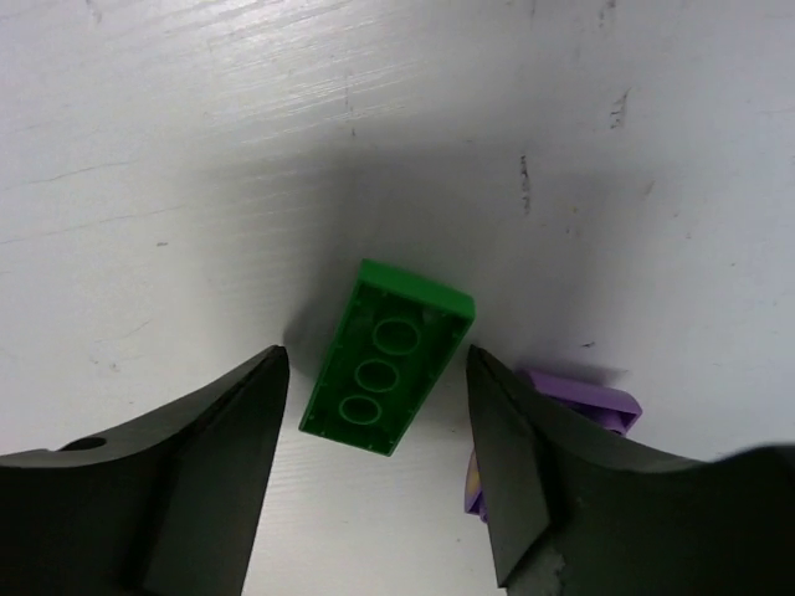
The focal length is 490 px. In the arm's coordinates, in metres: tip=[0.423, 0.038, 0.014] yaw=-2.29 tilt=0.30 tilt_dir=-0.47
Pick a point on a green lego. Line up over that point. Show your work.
Green lego: pixel (388, 376)
Going straight down, the gripper lands at: (377, 359)
Offset right in the image ≈ 0.004 m
Offset up in the image ≈ 0.001 m
Image right, in the arm's axes = (cos(yaw), sin(yaw)) = (cos(-2.29), sin(-2.29)) = (-0.659, -0.752)
Image up, in the arm's axes = (-sin(yaw), cos(yaw)) = (0.752, -0.659)
Move = offset right · image right + offset up · image up = 0.004 · (-0.659, -0.752) + 0.001 · (0.752, -0.659) = (-0.002, -0.004) m
Goal = tip + move = (0.423, 0.038) + (-0.002, -0.004) = (0.421, 0.034) m
Distance to move = √((-0.002)² + (-0.004)²) = 0.004 m
Already lined up (within 0.02 m)? 0.004 < 0.02, so yes
